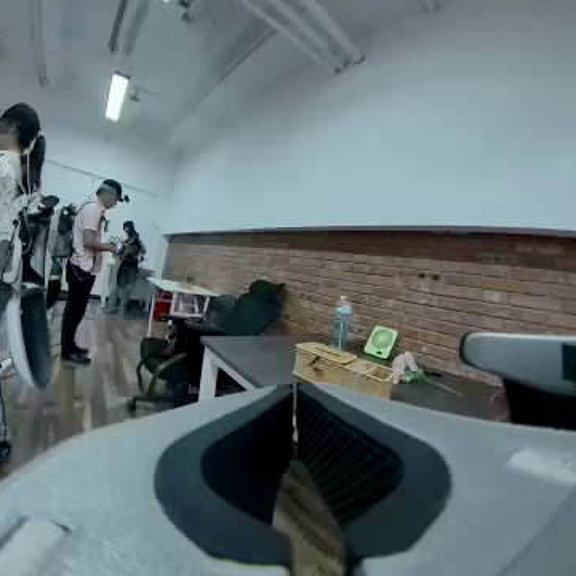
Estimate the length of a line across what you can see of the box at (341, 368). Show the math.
Real size ≈ 31.7 cm
Opposite edges: (294, 359), (393, 379)
Apparent size = sqrt((393 - 294)^2 + (379 - 359)^2) = 101 px
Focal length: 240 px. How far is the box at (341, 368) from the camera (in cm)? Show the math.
Depth = focal length * real size / apparent size = 240 * 31.7 / 101 = 75.3 cm
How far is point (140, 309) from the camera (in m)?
3.763
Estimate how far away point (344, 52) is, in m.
1.497
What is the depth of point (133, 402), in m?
1.286
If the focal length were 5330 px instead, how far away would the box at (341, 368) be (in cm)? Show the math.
Depth = focal length * real size / apparent size = 5330 * 31.7 / 101 = 1672.9 cm
